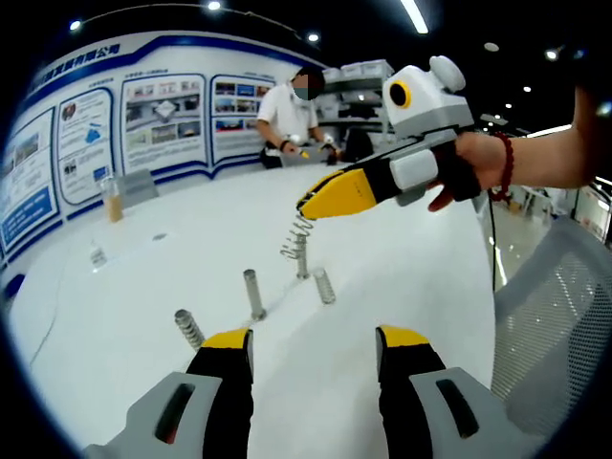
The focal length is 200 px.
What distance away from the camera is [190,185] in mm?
1887

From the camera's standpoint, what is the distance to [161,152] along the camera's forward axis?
4.903 feet

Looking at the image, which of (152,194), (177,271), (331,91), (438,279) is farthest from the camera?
(331,91)

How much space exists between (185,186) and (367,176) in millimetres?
2257

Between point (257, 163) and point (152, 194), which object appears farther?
point (257, 163)

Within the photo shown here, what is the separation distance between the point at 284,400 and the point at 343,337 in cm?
8.4

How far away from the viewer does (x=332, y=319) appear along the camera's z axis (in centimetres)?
19.8

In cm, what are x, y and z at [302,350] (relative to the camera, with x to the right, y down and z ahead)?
(-0.7, 10.6, 16.3)

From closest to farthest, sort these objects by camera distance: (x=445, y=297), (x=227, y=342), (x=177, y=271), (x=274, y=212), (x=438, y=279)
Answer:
(x=227, y=342), (x=445, y=297), (x=438, y=279), (x=177, y=271), (x=274, y=212)

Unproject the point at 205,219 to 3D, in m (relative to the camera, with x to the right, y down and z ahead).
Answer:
(-0.268, -0.038, 0.466)

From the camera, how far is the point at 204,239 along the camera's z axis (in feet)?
1.205

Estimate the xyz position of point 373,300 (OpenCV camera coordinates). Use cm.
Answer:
(7.3, 7.8, 22.1)

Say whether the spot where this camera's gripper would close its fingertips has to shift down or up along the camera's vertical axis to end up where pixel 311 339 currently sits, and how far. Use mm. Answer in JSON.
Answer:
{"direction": "down", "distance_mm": 42}

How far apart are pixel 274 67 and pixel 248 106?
0.790 meters

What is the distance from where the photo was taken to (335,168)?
4.180 feet

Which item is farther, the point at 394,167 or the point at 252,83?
the point at 252,83

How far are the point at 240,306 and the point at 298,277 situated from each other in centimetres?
8.6

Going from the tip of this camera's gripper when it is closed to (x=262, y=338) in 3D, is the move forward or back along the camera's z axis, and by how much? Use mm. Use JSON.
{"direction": "forward", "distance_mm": 59}

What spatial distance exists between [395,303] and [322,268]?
0.370ft

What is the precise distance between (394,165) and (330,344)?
159mm

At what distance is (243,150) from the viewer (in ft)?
7.439

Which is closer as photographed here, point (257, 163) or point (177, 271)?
point (177, 271)

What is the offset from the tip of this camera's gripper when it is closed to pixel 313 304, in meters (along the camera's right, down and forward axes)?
(-0.001, 0.021, 0.104)

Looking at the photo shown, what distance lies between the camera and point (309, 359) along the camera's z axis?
0.155m

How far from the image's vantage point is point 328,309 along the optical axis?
0.212m

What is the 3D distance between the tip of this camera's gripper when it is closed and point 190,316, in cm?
10.0

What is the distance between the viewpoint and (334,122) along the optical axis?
2.372 m
